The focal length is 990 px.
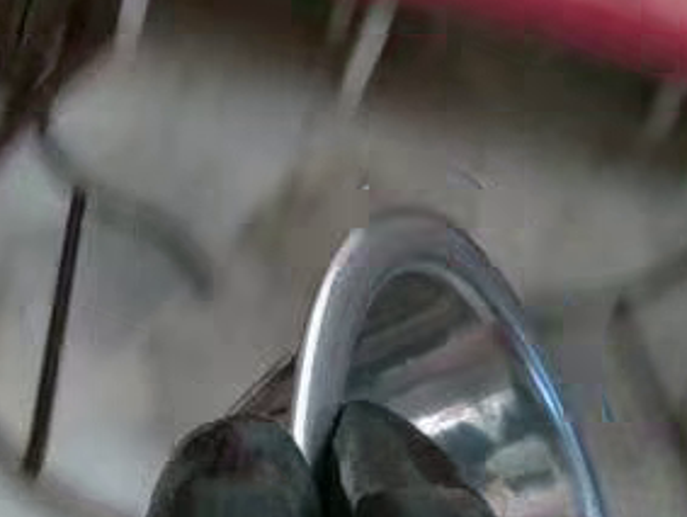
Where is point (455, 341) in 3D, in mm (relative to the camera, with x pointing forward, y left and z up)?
(179, -20, -15)

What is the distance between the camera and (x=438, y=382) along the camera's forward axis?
0.585 ft

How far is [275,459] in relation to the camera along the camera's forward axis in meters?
0.079

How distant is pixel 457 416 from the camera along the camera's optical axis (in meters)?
0.181

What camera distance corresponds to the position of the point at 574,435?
0.631 ft

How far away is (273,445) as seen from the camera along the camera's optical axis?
0.082 m

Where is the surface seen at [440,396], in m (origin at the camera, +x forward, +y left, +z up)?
(0.179, -0.017, -0.025)

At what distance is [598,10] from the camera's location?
0.325 m

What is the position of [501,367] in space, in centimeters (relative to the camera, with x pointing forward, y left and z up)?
(18.5, -2.9, -2.1)

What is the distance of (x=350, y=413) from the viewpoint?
0.318ft

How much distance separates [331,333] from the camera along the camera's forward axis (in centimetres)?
10.5

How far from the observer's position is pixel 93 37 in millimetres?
632
